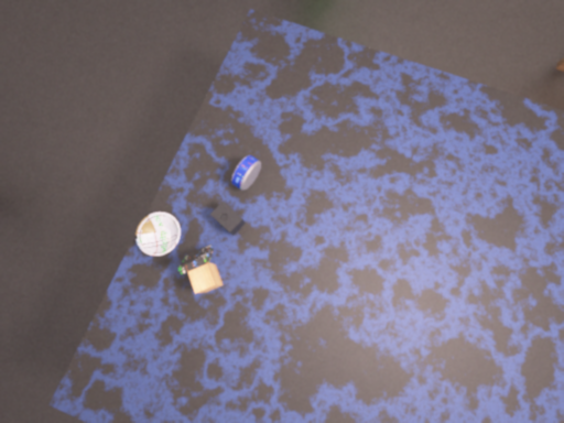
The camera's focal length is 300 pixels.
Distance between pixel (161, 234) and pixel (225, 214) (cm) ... 17.7
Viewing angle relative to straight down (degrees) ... 14
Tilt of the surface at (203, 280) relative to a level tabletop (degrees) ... 0
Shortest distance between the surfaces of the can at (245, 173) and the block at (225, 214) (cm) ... 5.0
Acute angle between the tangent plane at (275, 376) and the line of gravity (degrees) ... 90
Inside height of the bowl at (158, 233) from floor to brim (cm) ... 2.5
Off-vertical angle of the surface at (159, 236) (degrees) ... 88
